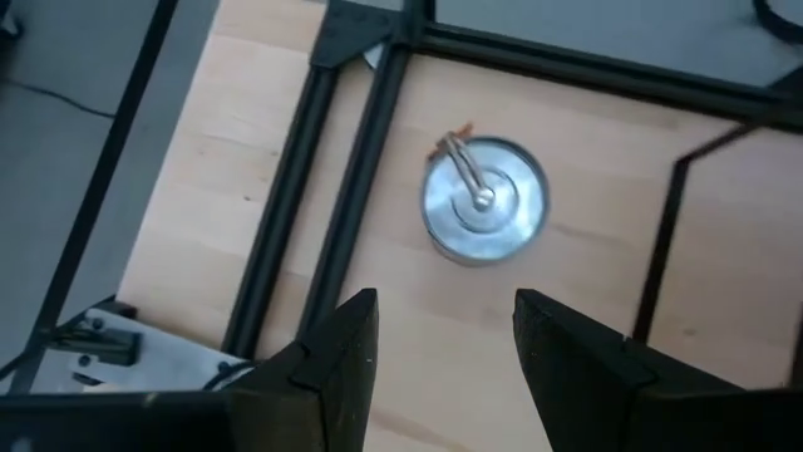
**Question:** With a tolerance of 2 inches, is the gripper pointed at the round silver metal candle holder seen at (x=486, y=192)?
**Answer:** yep

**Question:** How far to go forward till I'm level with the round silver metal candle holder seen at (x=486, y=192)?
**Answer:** 5.3 inches

